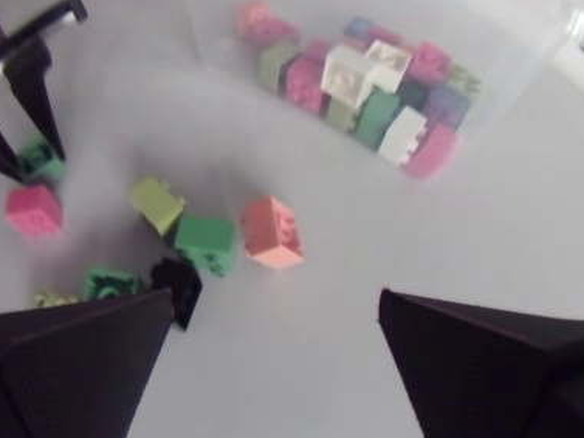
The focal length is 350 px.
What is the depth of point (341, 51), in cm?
20.6
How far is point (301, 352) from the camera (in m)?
0.190
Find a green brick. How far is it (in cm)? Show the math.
Pixel: (206, 234)
Edges: (175, 236), (232, 251)
Size in the image = √((232 - 175)² + (251 - 236)²) = 59 px
True size ≈ 3.2 cm
Distance = focal length × true size / size in the image = 350 × 3.2 / 59 = 19.0 cm
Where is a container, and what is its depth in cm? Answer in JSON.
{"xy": [488, 2], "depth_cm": 11.5}
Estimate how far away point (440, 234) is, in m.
0.235
